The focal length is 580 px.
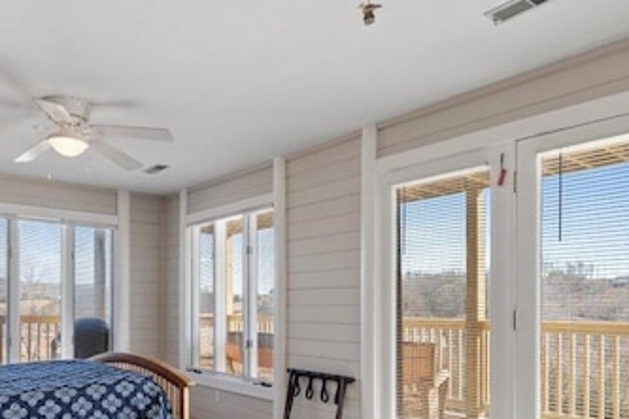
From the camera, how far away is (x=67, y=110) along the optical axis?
11.4 ft

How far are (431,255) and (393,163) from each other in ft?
2.30

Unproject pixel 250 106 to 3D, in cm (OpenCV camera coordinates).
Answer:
(-43, -65, 385)

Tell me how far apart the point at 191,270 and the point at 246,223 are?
107 centimetres

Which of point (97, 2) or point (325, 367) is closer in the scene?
point (97, 2)

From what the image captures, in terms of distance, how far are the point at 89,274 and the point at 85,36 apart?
3809 millimetres

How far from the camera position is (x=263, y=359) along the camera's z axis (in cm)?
517

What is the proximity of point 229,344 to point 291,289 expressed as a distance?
123cm

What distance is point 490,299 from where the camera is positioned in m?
3.41

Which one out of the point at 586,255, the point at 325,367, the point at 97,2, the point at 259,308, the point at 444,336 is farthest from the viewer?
the point at 259,308

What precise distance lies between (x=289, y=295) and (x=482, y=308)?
1822mm

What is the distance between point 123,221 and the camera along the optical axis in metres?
6.29

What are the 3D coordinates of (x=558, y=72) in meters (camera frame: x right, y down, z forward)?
(1.29, -0.71, 3.26)

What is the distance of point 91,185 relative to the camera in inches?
240

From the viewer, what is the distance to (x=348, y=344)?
424 cm

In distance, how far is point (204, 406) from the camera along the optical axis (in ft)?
18.7

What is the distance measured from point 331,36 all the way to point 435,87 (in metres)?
0.93

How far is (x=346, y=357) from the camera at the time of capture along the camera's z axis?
4.24 meters

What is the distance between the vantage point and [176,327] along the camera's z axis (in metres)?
6.28

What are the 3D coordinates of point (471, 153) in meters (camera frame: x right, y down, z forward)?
(0.94, -0.32, 3.63)

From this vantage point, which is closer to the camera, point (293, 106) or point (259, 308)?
point (293, 106)

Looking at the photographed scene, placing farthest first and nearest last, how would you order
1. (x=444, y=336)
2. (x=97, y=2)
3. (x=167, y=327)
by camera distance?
(x=167, y=327)
(x=444, y=336)
(x=97, y=2)

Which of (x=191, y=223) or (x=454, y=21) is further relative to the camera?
(x=191, y=223)
